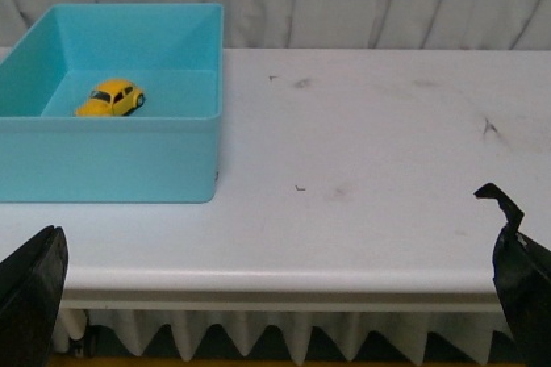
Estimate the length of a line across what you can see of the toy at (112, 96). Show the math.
Physical size ≈ 7.0 cm
Edge pixels: (88, 97), (143, 95)
Size in pixels = √((143 − 88)² + (97 − 95)²) = 55 px
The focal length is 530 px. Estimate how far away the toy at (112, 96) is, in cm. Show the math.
Depth = focal length × physical size / size in pixels = 530 × 7.0 / 55 = 67.5 cm
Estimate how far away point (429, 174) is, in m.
0.548
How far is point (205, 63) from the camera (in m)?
0.749
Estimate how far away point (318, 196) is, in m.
0.519
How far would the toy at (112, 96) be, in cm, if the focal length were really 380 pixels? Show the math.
Depth = focal length × physical size / size in pixels = 380 × 7.0 / 55 = 48.4 cm
